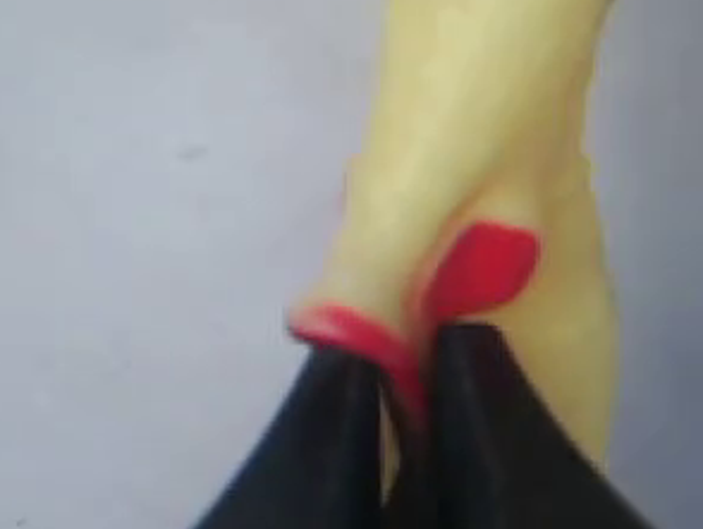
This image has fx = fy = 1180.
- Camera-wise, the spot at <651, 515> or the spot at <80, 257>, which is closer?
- For the spot at <651, 515> versus the spot at <80, 257>, closer to the camera is the spot at <80, 257>.
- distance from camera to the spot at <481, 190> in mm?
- The distance from the camera to the spot at <481, 190> is 108 millimeters.
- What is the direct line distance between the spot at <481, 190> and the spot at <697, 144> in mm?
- In the real scene, the spot at <481, 190> and the spot at <697, 144> are separated by 106 millimeters, point to point.
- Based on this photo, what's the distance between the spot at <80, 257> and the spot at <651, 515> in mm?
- The distance from the spot at <80, 257> to the spot at <651, 515> is 126 millimeters.
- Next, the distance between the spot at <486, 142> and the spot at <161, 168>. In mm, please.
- The distance from the spot at <486, 142> to the spot at <161, 168> is 108 millimeters.
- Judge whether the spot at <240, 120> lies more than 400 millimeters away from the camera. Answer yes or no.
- no
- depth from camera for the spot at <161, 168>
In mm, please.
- The camera's distance to the spot at <161, 168> comes out to 203 millimeters.
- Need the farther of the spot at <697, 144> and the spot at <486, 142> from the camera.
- Out of the spot at <697, 144> and the spot at <486, 142>, the one further from the camera is the spot at <697, 144>.
